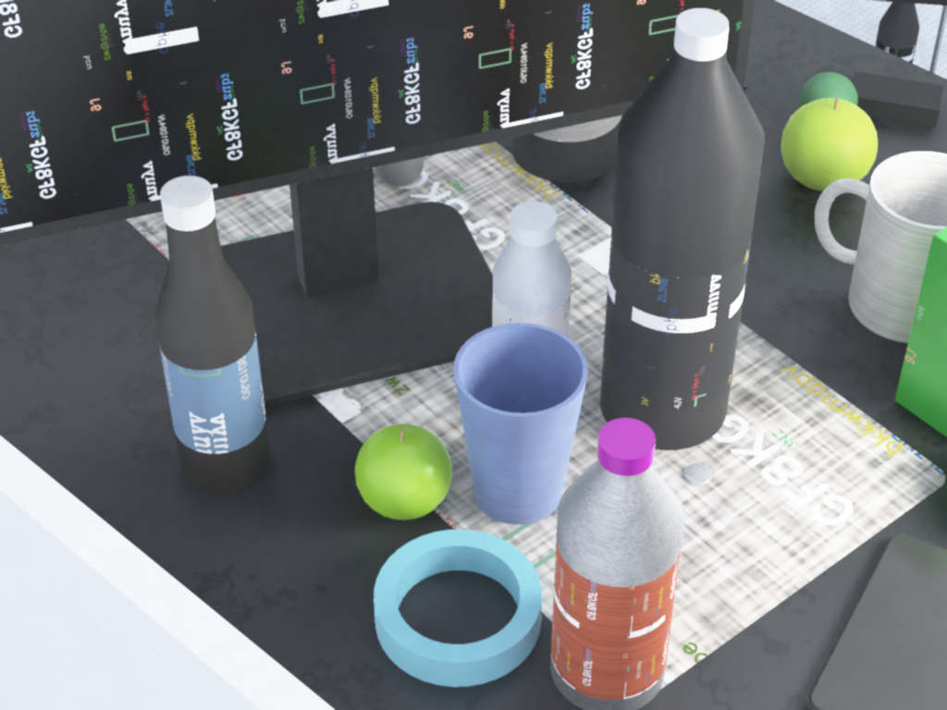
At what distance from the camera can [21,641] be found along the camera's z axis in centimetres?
89.4

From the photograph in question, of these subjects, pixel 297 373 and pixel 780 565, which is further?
pixel 297 373

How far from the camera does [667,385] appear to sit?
1158mm

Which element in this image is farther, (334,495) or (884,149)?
(884,149)

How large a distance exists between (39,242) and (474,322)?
0.348 meters

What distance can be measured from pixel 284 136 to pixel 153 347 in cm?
19.7

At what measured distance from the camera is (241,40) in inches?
44.10

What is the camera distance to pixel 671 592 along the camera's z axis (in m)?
0.996

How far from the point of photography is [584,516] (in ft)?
3.130

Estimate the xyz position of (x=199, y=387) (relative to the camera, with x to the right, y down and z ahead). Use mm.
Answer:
(-170, 20, 1104)

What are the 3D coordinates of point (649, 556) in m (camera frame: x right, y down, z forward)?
(0.094, 0.108, 0.953)

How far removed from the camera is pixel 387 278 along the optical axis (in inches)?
51.64

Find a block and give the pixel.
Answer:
(898, 99)

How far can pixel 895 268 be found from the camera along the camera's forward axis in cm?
123.7

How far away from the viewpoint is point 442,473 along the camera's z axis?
113.0 cm

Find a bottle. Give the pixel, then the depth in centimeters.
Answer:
(209, 349), 108.2 centimeters

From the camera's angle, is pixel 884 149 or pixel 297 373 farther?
pixel 884 149

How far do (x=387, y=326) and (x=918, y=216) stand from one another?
396 millimetres

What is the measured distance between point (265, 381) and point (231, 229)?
181 mm
